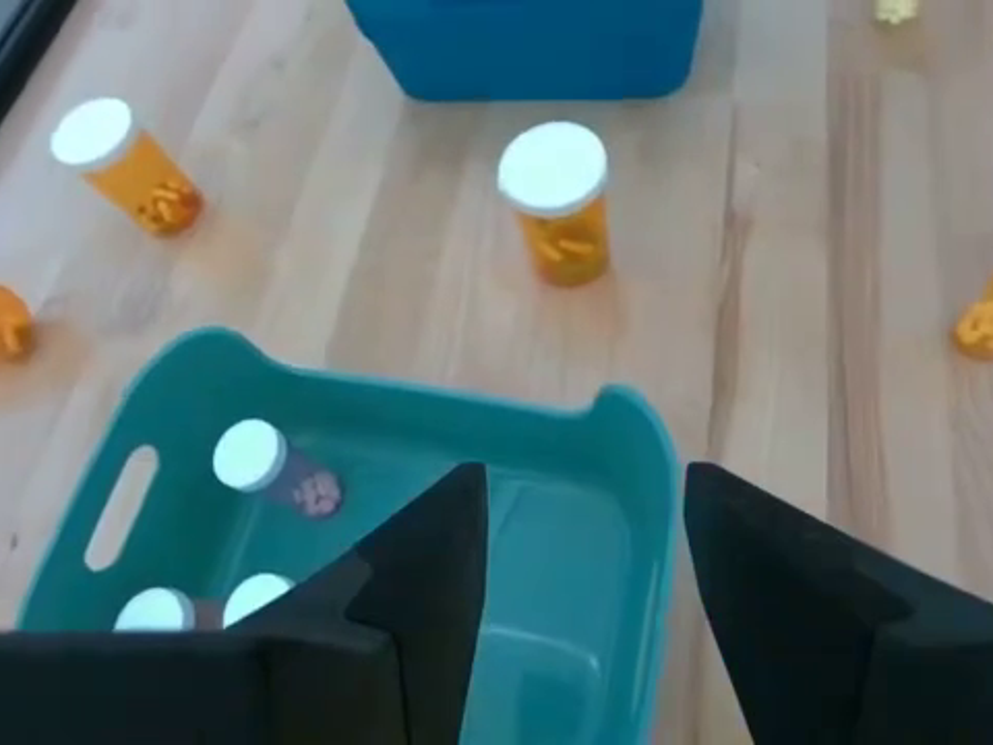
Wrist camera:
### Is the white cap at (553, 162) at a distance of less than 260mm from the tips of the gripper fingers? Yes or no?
Yes.

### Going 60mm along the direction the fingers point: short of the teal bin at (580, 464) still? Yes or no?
Yes.

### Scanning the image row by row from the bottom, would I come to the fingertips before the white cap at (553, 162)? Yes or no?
Yes.

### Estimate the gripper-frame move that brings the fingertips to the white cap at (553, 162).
Left by 1mm, up by 45mm, forward by 190mm.

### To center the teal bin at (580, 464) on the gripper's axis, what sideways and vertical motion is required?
Right by 10mm, down by 69mm.

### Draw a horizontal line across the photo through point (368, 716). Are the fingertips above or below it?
Above.

